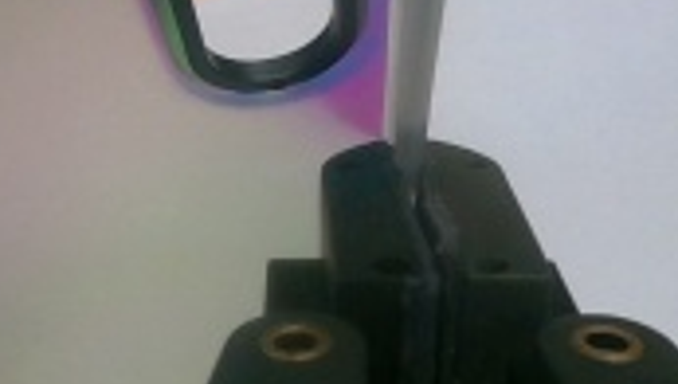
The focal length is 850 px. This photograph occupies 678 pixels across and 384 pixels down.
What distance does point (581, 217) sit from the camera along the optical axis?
276 millimetres

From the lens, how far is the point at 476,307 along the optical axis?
0.283 feet

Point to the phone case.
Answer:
(1,190)

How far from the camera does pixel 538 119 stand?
11.65 inches

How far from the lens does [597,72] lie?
1.007 feet

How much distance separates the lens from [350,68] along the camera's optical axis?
0.395 feet

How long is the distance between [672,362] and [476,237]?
1.02 inches

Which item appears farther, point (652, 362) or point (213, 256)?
point (213, 256)

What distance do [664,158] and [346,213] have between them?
0.218 m

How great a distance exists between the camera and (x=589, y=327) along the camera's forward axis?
82 mm

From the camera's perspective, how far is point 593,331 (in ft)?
0.268

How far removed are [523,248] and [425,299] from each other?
0.043ft

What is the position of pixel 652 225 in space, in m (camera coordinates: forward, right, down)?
(0.276, 0.102, 0.011)

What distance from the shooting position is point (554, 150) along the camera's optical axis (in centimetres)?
28.9

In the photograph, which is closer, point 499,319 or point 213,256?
point 499,319

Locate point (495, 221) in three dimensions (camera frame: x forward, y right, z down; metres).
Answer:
(0.099, 0.018, 0.004)

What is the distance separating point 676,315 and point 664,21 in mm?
118
